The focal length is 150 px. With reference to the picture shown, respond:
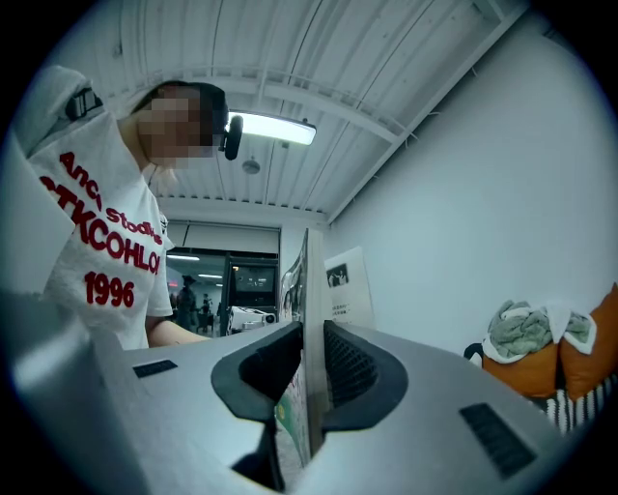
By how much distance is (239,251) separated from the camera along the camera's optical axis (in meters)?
2.43

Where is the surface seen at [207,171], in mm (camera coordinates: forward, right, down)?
(1839, -1628, -1224)

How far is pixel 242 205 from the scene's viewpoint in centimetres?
242.2

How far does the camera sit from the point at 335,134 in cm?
148.5

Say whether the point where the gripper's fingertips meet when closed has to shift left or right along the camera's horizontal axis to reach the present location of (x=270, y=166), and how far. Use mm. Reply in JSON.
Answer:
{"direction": "left", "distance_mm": 559}

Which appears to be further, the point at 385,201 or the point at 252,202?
the point at 252,202

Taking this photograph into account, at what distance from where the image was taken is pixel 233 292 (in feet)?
7.38

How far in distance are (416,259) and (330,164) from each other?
5.389 ft

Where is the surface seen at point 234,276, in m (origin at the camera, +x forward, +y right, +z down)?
(2.327, -1.331, 0.461)

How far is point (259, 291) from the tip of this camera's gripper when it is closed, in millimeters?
2576

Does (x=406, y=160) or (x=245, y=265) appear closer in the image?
(x=406, y=160)

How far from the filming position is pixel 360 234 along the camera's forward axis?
216.5cm

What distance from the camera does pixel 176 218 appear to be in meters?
2.06

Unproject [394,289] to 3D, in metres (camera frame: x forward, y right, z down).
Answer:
(1.530, 0.953, 0.454)

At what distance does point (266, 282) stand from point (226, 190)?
5.649ft

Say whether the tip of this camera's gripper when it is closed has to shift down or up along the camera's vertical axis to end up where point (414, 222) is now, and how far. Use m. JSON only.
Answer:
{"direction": "up", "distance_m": 0.343}

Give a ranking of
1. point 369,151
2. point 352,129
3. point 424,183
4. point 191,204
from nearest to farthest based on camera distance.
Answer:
point 424,183
point 352,129
point 369,151
point 191,204

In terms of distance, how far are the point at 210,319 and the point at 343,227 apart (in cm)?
276.7

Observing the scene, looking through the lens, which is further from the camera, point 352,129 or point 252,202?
point 252,202

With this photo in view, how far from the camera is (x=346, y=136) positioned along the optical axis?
150.6 centimetres

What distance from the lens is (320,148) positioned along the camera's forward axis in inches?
65.04

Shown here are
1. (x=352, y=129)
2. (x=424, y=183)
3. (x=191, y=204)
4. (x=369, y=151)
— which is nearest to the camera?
(x=424, y=183)

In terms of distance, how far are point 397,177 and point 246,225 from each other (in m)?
2.51

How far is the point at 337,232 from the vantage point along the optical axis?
9.135 ft

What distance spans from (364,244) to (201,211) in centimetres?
277.3

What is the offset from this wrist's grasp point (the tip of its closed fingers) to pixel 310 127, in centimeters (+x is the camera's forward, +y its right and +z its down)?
(102.0, -0.5, -119.5)

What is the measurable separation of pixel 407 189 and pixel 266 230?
2358 mm
